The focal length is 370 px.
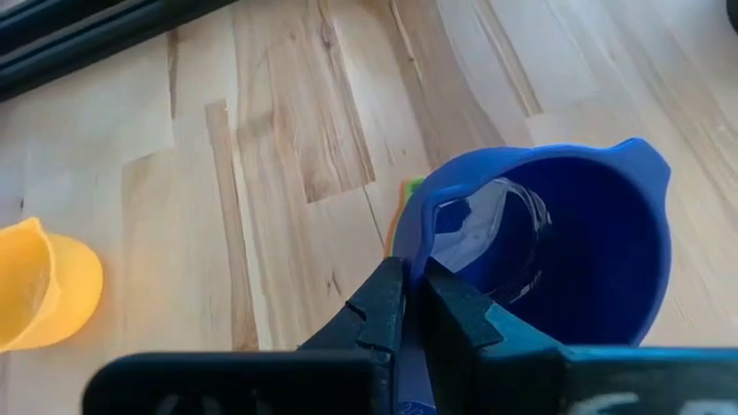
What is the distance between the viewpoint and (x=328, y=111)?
0.785 feet

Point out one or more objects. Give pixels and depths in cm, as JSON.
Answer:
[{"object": "dark blue measuring cup", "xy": [554, 247], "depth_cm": 13.5}]

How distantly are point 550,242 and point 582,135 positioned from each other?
92mm

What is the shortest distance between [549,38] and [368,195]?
0.140m

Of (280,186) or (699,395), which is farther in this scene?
(280,186)

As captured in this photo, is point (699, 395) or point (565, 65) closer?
point (699, 395)

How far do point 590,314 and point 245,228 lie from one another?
18.7cm

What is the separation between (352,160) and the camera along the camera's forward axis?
8.87 inches

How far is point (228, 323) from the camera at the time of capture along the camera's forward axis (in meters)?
0.215

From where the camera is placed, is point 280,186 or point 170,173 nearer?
point 280,186

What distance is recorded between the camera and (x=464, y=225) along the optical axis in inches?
5.26

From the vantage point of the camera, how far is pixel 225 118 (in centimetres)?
25.8

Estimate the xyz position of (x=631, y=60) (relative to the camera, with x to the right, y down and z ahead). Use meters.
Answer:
(0.139, -0.081, 0.202)

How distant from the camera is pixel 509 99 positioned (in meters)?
0.212

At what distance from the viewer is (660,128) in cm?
18.8

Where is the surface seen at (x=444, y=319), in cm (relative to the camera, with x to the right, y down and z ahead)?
(1.4, 2.2, 7.5)

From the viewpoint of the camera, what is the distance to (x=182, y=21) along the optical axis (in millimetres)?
291

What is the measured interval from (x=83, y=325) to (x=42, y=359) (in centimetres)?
3.4
